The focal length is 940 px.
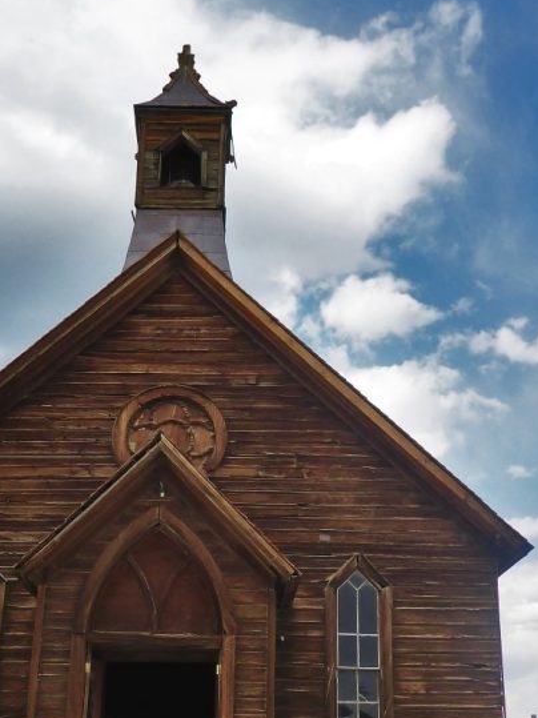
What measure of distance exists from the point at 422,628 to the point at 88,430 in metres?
5.09

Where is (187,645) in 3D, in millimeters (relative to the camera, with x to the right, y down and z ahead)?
(-889, 3104, 10038)

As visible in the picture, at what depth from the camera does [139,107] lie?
17.0 metres

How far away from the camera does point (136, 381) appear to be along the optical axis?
12.9m

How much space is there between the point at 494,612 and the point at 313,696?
259 cm

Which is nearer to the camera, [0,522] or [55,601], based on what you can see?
[55,601]

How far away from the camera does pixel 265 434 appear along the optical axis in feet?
41.8

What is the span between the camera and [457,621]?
12.0 metres

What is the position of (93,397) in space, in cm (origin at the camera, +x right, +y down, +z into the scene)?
(-240, 53, 1279)

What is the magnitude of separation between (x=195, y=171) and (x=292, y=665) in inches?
369

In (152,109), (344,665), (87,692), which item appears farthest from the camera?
(152,109)

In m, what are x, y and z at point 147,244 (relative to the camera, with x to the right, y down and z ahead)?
(-2.08, -1.94, 15.99)

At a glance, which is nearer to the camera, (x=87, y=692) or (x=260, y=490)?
(x=87, y=692)

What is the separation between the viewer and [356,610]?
12023 mm

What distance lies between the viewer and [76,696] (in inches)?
375

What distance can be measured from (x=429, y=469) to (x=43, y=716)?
5793 mm

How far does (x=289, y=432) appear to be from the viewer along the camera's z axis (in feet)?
41.9

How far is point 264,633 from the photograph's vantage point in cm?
999

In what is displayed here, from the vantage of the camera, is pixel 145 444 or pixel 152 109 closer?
pixel 145 444

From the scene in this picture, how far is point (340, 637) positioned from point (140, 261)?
5.83 meters

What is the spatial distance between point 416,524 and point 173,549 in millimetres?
3648

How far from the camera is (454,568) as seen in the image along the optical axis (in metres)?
12.2

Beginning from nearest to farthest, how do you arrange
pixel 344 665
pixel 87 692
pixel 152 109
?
pixel 87 692 → pixel 344 665 → pixel 152 109
